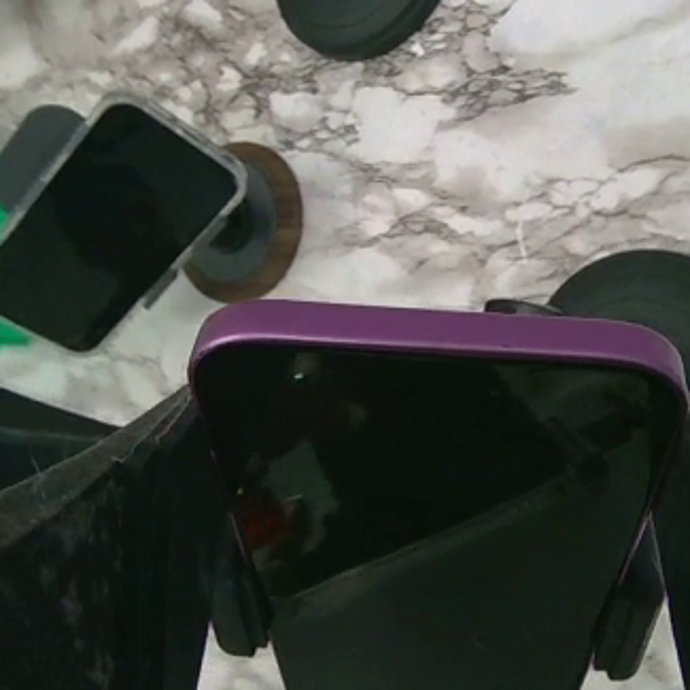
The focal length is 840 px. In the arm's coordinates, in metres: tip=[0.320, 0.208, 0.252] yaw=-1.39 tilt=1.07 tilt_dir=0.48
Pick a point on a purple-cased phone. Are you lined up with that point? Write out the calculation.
Purple-cased phone: pixel (306, 323)
Spot straight below the gripper: (438, 406)
Error right in the picture ≈ 0.005 m, after correcting for the viewing angle (in raw pixels, the point is left of the landing spot)
Error up in the picture ≈ 0.011 m
Picture right, in the arm's axes = (cos(yaw), sin(yaw)) = (cos(-1.39), sin(-1.39)) = (0.180, -0.984)
Picture up, in the arm's axes = (-sin(yaw), cos(yaw)) = (0.984, 0.180)
Move = error right * picture right + error up * picture up = 0.005 * (0.180, -0.984) + 0.011 * (0.984, 0.180) = (0.012, -0.003) m
New position = tip + move = (0.320, 0.208) + (0.012, -0.003) = (0.332, 0.205) m
Length of the move = sqrt(0.012^2 + (-0.003)^2) = 0.012 m
Lined up (within 0.02 m)? 0.012 < 0.02, so yes
